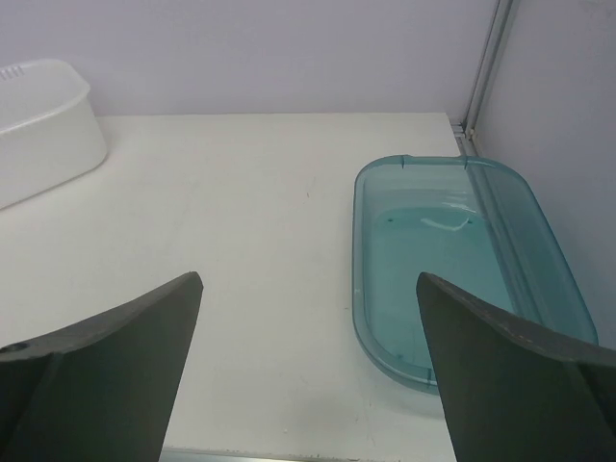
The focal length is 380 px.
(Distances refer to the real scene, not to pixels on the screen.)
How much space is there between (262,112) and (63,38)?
447 mm

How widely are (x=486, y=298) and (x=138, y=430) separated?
20.06 inches

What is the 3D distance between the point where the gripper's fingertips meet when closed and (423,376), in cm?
26.3

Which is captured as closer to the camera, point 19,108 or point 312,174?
point 312,174

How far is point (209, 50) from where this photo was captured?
788mm

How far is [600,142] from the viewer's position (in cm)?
44.2

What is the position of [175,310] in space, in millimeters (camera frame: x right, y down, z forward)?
(-42, 24, 117)

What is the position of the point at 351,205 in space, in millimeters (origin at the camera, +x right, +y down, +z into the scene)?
(74, -51, 657)

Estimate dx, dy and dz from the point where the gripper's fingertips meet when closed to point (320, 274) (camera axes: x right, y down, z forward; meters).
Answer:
(0.019, 0.044, 0.421)

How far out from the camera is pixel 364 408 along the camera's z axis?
1.446ft

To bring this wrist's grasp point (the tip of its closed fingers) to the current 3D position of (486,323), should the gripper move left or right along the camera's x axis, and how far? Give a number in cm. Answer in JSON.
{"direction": "right", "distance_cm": 4.4}

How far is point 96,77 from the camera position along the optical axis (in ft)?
2.796

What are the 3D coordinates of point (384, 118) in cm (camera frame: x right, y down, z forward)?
(17.1, -26.3, 84.6)

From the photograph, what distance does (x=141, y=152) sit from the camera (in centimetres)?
80.3

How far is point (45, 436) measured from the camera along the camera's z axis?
0.210 ft

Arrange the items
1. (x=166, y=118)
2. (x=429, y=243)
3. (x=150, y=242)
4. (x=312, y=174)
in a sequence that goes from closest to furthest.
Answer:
(x=429, y=243)
(x=150, y=242)
(x=312, y=174)
(x=166, y=118)

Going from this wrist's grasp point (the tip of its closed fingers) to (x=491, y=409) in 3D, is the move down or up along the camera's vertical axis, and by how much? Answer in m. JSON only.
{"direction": "down", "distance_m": 0.023}

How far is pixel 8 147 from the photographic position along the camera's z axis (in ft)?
2.035

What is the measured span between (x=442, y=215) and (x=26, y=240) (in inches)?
28.25

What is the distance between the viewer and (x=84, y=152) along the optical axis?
72.2 centimetres

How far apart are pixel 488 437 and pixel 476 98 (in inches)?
33.52

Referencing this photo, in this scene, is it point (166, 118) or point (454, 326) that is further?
point (166, 118)

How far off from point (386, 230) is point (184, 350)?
50.7 cm

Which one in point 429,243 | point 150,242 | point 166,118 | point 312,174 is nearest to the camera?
point 429,243

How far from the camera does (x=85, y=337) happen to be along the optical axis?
7.8 centimetres

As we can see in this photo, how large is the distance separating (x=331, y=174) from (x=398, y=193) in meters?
0.153

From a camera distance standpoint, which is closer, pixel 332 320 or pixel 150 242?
pixel 332 320
